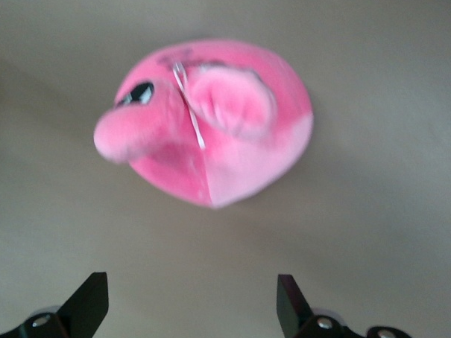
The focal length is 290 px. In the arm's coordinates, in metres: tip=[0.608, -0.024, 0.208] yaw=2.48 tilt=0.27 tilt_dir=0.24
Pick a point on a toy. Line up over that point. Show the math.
Toy: pixel (209, 119)
Going straight down, the gripper lands at: (232, 170)
Gap right in the picture ≈ 0.005 m (measured in the arm's xy plane; from this camera angle, the point appears left of the landing spot)
Gap up in the picture ≈ 0.088 m
Picture right, in the arm's axes = (cos(yaw), sin(yaw)) = (cos(2.48), sin(2.48)) = (-0.789, 0.614)
Picture up, in the arm's axes = (-sin(yaw), cos(yaw)) = (-0.614, -0.789)
Move = gap right × picture right + gap up × picture up = 0.005 × (-0.789, 0.614) + 0.088 × (-0.614, -0.789) = (-0.058, -0.066) m
New position = tip + move = (0.608, -0.024) + (-0.058, -0.066) = (0.550, -0.090) m
Distance to move = √((-0.058)² + (-0.066)²) = 0.088 m
Lined up before the move (within 0.02 m)? 0.088 ≥ 0.02, so no
